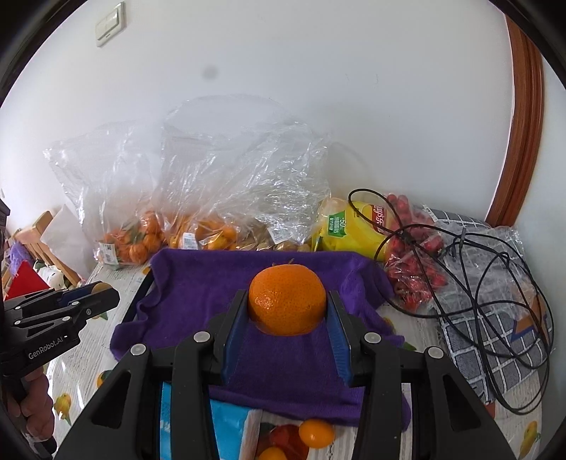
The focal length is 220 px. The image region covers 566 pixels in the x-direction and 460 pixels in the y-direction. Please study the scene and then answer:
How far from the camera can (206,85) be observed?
0.887 feet

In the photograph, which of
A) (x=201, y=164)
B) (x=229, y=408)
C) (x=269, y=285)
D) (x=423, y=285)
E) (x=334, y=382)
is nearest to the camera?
(x=269, y=285)

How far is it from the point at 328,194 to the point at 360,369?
26.2 centimetres

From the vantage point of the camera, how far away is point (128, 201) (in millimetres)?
346

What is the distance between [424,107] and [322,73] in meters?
0.177

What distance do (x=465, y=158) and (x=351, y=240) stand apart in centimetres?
29.8

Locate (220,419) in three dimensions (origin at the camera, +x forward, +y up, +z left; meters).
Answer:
(0.133, -0.152, 0.057)

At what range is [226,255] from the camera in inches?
12.84

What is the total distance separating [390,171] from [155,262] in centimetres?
43.7

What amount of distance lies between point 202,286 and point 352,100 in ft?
1.217

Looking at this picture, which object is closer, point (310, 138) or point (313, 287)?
point (313, 287)

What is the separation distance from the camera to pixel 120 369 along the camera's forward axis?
0.048 meters

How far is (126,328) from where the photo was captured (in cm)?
23.4

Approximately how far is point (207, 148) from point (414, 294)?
0.329m

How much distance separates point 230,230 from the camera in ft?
1.104

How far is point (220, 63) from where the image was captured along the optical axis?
24.5 cm

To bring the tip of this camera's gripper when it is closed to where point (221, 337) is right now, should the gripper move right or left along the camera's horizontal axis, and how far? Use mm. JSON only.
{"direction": "left", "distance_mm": 26}

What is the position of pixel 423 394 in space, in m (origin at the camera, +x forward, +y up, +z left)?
(0.048, -0.051, -0.046)

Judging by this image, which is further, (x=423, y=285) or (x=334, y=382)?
(x=423, y=285)

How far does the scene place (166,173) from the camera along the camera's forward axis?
0.275 metres

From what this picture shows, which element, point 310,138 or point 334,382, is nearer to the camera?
point 334,382

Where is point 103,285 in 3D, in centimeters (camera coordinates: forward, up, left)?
(15.1, -4.3, 17.6)

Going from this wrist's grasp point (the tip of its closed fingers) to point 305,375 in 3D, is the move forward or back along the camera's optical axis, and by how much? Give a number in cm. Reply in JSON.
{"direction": "forward", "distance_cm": 7.7}

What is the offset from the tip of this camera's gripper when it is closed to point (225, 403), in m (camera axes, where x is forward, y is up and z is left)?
(0.020, -0.109, 0.056)

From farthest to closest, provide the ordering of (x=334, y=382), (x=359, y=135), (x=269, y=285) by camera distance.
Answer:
(x=359, y=135) → (x=334, y=382) → (x=269, y=285)

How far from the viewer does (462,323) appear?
19.3 cm

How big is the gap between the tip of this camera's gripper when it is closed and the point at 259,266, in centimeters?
19.8
